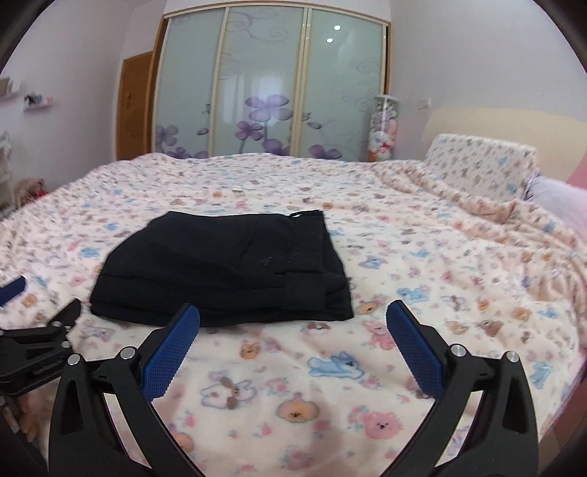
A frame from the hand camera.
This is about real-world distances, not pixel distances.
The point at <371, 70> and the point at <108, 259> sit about 2.5 m from each other.
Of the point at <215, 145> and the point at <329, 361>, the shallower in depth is the point at <329, 361>.
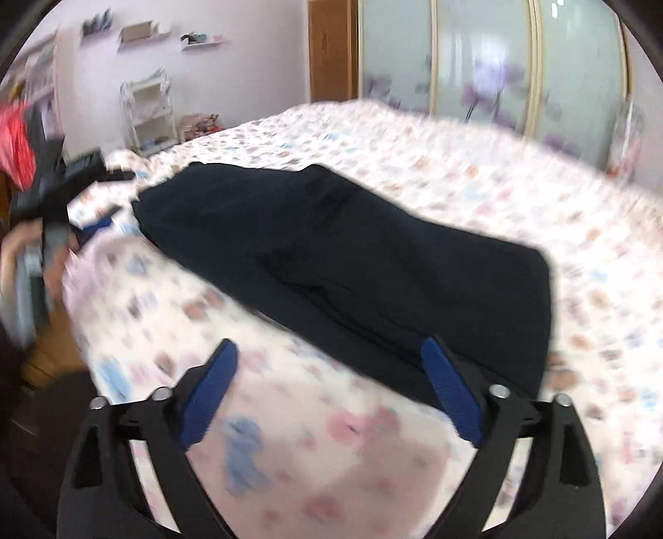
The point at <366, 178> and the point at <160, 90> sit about 2.0 m from each other.
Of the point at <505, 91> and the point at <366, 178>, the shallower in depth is the point at <366, 178>.
